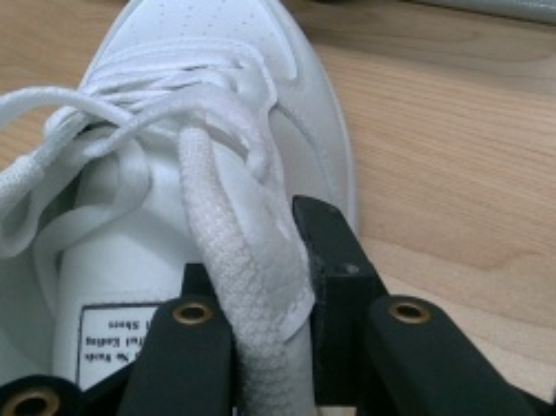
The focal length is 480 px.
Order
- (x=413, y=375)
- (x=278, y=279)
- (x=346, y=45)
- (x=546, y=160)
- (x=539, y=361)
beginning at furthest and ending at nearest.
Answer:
(x=346, y=45) > (x=546, y=160) > (x=539, y=361) > (x=278, y=279) > (x=413, y=375)

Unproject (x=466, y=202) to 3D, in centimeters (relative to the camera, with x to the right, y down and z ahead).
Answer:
(6.8, -0.2, 18.4)

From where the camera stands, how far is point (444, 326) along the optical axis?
0.235ft

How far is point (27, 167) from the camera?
3.57 inches

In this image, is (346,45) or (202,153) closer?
(202,153)

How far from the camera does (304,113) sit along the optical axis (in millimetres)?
148

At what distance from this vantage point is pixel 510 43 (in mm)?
220

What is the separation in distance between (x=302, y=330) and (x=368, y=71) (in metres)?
0.17

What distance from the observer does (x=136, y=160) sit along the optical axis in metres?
0.11

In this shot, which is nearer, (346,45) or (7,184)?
(7,184)

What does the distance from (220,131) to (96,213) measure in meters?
0.04

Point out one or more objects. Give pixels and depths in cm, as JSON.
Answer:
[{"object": "shoe", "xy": [209, 113], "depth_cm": 10.4}]

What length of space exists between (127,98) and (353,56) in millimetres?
135

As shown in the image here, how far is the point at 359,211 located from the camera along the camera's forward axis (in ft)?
0.62

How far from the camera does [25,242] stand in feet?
0.32

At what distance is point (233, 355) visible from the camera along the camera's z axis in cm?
6.9

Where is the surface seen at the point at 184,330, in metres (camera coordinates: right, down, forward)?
(-0.013, 0.018, 0.068)

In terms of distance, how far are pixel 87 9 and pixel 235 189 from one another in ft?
0.88
